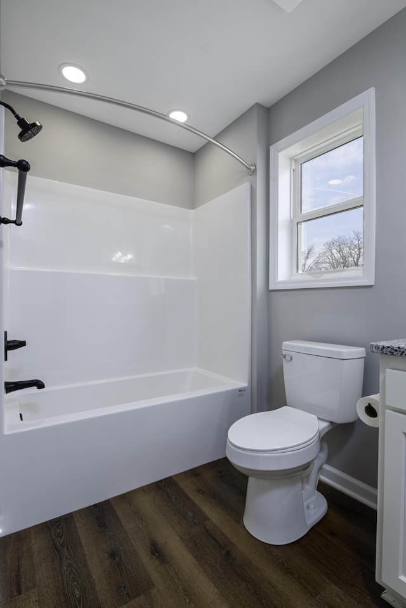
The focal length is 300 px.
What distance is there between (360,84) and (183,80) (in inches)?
40.7

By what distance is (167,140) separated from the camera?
2.61 metres

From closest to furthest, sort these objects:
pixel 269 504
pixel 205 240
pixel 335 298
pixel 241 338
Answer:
pixel 269 504 → pixel 335 298 → pixel 241 338 → pixel 205 240

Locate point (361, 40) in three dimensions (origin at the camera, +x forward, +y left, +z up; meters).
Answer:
(1.59, -0.84, 1.39)

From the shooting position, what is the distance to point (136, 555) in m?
1.25

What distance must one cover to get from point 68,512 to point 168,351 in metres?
1.33

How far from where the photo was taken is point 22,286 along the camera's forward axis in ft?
6.55

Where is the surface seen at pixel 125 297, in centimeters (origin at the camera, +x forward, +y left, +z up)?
(241, 61, 5)

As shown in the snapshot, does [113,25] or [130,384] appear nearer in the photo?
[113,25]

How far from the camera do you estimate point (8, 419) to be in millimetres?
1529

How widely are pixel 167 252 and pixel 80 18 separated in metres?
1.55

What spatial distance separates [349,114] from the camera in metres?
1.66

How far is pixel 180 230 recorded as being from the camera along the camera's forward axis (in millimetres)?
2766

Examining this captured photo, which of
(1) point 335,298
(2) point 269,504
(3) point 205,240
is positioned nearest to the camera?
(2) point 269,504

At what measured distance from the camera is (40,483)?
1.45 metres

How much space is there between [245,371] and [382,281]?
1.07m

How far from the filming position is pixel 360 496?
159cm

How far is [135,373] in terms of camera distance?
2.45 m

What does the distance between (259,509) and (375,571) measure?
0.46 metres

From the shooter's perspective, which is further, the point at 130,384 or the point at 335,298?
the point at 130,384

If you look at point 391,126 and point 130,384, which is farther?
point 130,384

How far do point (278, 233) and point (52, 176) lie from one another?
1.66 metres

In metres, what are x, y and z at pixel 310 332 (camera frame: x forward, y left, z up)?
(1.88, -0.67, -0.18)
